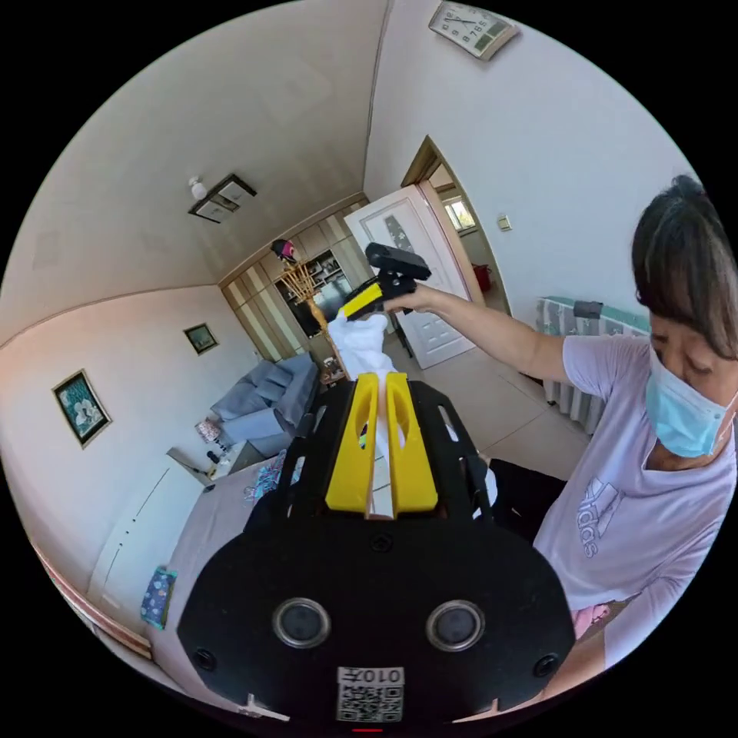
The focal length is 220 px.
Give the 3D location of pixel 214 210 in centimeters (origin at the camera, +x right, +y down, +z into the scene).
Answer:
(-167.5, -177.9, 151.8)

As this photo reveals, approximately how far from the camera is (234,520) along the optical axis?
1184mm

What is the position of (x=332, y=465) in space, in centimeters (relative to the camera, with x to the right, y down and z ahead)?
(-1.4, 3.2, 7.3)

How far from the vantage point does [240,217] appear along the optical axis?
203.5 cm

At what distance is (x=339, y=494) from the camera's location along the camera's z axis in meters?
0.06

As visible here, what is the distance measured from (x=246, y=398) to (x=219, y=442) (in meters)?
0.78

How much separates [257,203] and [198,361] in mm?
2314

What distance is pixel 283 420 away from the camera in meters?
2.47

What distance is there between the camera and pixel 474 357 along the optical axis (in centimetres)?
269.7

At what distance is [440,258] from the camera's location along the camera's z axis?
7.304ft

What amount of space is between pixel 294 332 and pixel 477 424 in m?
3.65

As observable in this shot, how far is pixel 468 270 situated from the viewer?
225.7 cm

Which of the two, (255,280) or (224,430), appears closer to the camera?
(224,430)

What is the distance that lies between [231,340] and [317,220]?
107.21 inches

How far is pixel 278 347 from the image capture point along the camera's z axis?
422.8 cm

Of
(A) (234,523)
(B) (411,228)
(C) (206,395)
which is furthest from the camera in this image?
(C) (206,395)

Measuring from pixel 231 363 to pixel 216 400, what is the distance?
855 millimetres

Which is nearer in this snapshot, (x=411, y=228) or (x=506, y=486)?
(x=506, y=486)

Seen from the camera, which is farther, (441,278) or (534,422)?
(441,278)

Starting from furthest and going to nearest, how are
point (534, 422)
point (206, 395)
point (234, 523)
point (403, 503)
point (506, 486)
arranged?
point (206, 395), point (534, 422), point (234, 523), point (506, 486), point (403, 503)

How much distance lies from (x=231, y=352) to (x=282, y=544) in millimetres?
4087

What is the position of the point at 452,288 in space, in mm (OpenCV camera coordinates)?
(990, -1063, 2392)

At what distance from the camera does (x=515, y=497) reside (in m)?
0.65
